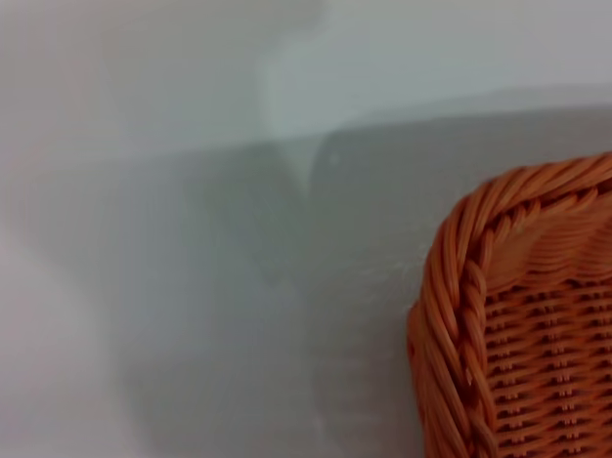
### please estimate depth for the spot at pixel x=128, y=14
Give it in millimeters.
~286 millimeters.

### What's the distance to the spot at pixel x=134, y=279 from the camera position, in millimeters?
~276 millimeters.

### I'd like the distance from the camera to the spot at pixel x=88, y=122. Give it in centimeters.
~28.3 centimeters.

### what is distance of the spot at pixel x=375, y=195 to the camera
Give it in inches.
~11.4 inches.

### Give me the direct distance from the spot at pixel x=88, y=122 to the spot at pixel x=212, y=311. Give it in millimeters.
~107 millimeters.

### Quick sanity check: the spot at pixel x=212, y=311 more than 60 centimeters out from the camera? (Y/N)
N.

